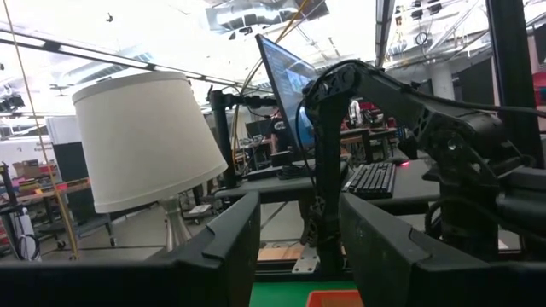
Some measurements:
[INFO] farther from viewpoint point (272, 104) vs point (41, 83): point (41, 83)
[INFO] distance camera to point (280, 86): 37.6 in
[INFO] point (308, 102) camera range: 20.3 in
[INFO] camera-nearest of point (219, 31) and point (479, 130): point (479, 130)
[INFO] point (519, 181) distance from viewpoint: 10.7 in
[INFO] point (280, 86) distance from point (308, 102): 18.3 in
